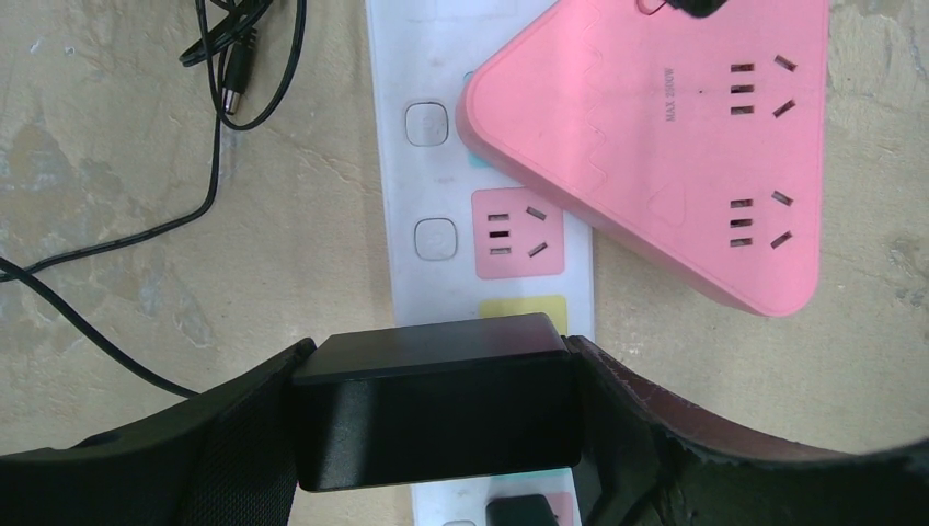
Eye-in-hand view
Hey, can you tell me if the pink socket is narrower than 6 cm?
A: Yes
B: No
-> A
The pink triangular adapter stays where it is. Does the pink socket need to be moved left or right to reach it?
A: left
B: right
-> B
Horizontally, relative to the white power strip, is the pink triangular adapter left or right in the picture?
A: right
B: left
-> A
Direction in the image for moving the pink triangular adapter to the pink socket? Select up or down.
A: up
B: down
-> B
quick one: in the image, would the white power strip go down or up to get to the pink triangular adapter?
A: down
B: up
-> B
